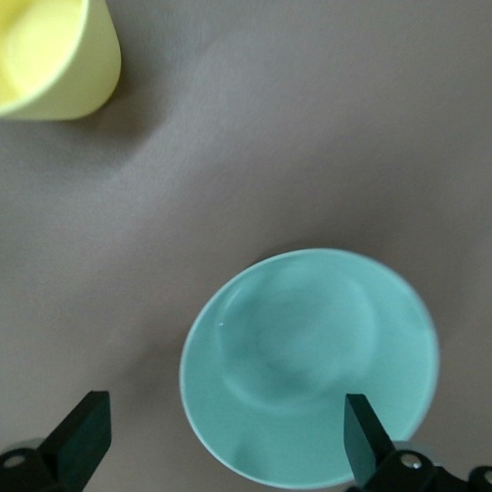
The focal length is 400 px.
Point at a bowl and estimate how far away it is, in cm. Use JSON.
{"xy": [308, 363], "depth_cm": 23.2}
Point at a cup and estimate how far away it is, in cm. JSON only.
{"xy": [22, 55], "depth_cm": 18.3}
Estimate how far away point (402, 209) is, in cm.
21.8
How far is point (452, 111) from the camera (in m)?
0.209
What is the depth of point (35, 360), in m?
0.219
